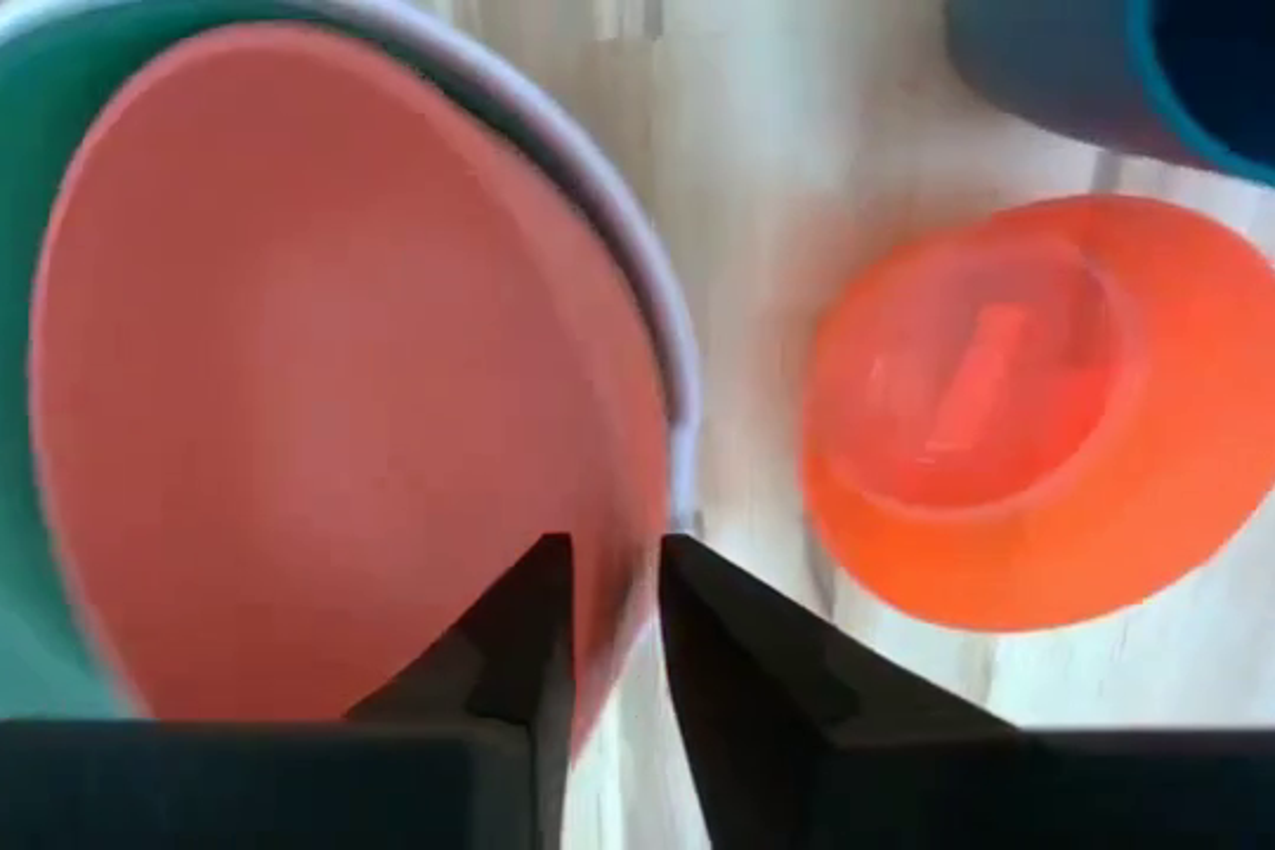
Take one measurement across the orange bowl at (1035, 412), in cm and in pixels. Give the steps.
Physical size ≈ 11.9 cm
Opposite edges: (1047, 201), (1047, 629)
Size in the image = 629 - 201 = 428 px
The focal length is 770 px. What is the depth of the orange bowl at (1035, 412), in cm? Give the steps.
Distance = focal length · physical size / size in the image = 770 · 11.9 / 428 = 21.4 cm
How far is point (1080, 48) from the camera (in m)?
0.13
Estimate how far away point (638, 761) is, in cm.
30.1
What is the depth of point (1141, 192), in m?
0.21
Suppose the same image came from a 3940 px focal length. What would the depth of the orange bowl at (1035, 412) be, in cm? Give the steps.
Distance = focal length · physical size / size in the image = 3940 · 11.9 / 428 = 109.5 cm
